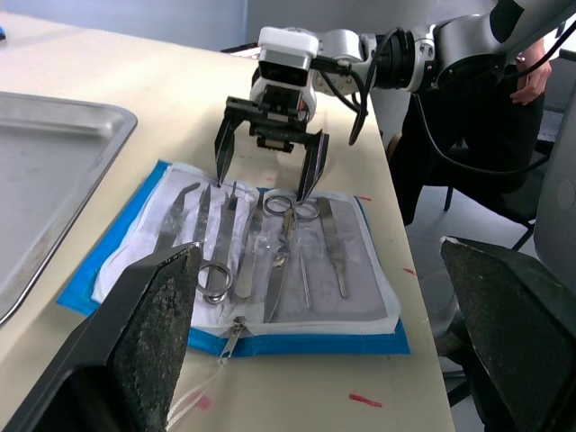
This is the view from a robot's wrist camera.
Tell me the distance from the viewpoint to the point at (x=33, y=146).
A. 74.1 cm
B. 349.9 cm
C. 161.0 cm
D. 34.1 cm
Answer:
D
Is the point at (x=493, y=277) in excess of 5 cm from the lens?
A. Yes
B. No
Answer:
A
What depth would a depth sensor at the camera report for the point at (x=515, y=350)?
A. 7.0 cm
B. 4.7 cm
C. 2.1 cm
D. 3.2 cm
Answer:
A
